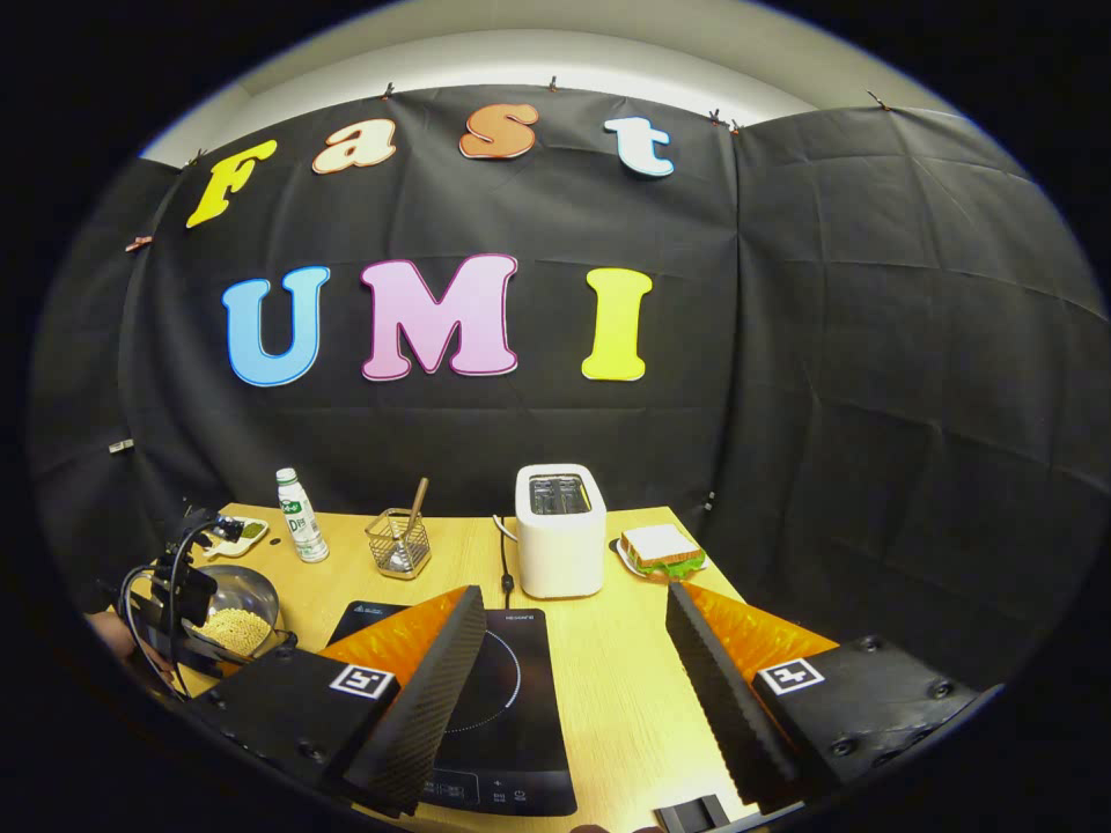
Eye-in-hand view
Width of the toaster at (558, 499) please. 12.2 centimetres
What's the z-distance of the toaster at (558, 499) from the camera? 58.9 centimetres
Guess how far the sandwich at (656, 545) is from the lens. 59.5 centimetres
